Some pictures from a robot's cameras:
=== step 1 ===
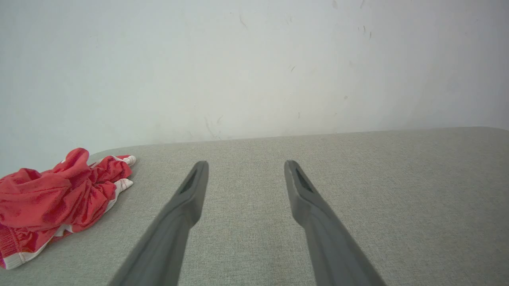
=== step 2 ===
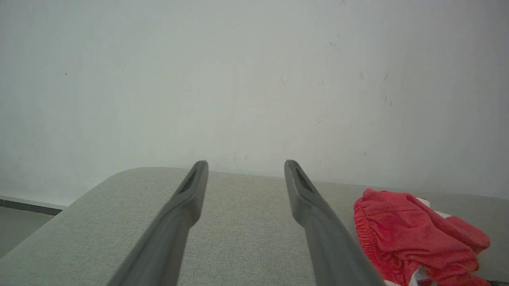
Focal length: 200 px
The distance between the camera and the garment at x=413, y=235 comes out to 20.5 cm.
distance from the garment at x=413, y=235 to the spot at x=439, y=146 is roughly 51.0 cm
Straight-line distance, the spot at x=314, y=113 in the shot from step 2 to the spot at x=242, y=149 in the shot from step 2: 23.3 cm.
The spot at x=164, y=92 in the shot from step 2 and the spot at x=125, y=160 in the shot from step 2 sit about 28.3 cm from each other.
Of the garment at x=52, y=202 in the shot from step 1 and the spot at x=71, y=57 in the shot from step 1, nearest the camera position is the garment at x=52, y=202 in the shot from step 1.
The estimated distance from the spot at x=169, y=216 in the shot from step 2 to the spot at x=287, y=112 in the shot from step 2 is 50.3 cm.
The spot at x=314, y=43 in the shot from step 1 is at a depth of 44.8 cm.
